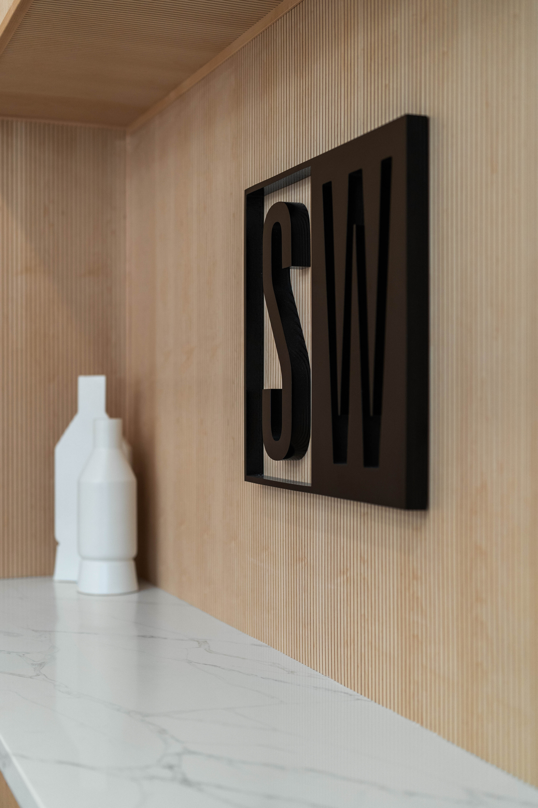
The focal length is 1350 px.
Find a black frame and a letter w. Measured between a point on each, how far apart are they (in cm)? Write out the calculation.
Black frame: pixel (357, 316), depth: about 119.8 cm
Letter w: pixel (381, 313), depth: about 117.1 cm
Offset in the image plane: about 1.8 cm
Depth offset = 119.8 - 117.1 = 2.7 cm
Distance = sqrt(offset in the image plane^2 + depth offset^2) = sqrt(1.8^2 + 2.7^2) = 3.2 cm
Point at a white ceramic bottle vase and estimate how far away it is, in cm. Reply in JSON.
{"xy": [107, 516], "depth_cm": 166.4}
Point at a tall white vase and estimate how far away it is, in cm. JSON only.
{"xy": [72, 471], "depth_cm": 178.6}
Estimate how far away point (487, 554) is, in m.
1.08
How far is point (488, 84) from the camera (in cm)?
108.1
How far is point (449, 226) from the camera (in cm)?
111.5
